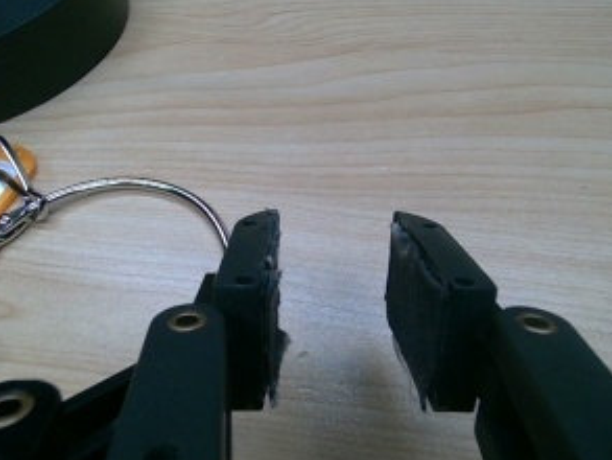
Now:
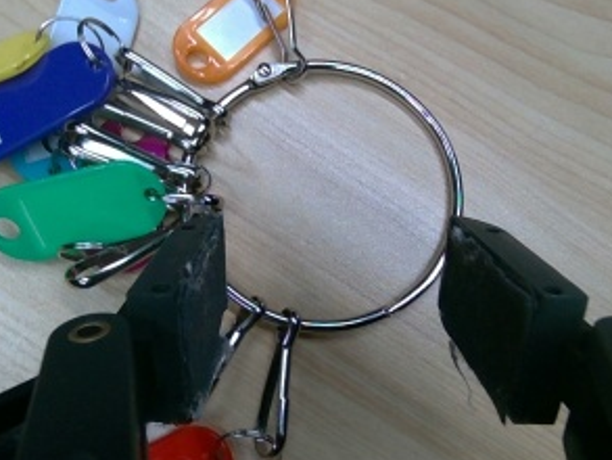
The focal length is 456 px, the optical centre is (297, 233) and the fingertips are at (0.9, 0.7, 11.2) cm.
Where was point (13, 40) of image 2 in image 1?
out of view
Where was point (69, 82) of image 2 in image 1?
out of view
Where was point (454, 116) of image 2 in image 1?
[207, 180]
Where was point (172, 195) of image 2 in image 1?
out of view
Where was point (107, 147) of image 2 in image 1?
out of view
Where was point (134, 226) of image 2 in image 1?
out of view
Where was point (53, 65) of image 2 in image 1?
out of view
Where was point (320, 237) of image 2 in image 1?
[97, 343]
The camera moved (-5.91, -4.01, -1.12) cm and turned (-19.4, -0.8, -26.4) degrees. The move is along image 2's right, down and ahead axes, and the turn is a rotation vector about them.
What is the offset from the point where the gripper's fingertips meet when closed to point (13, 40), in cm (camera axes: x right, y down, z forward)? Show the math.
In image 1: out of view, so can't triangulate
Estimated depth ≈ 12.5 cm
Right of the camera ≈ -7.9 cm
Down from the camera ≈ -5.4 cm
Offset = (right, down, depth) − fingertips = (-7.9, -5.4, 12.5) − (0.9, 0.7, 11.2) = (-8.8, -6.1, 1.3) cm
Would the fingertips close on that exact spot? no
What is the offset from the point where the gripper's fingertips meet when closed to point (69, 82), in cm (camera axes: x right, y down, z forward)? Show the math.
In image 1: out of view, so can't triangulate
Estimated depth ≈ 11.8 cm
Right of the camera = (x − centre x) × depth ÷ focal length = (69 − 297) × 11.8 ÷ 456 = -5.9 cm
Down from the camera = (y − centre y) × depth ÷ focal length = (82 − 233) × 11.8 ÷ 456 = -3.9 cm
Offset = (right, down, depth) − fingertips = (-5.9, -3.9, 11.8) − (0.9, 0.7, 11.2) = (-6.8, -4.6, 0.6) cm
Would the fingertips close on that exact spot? no
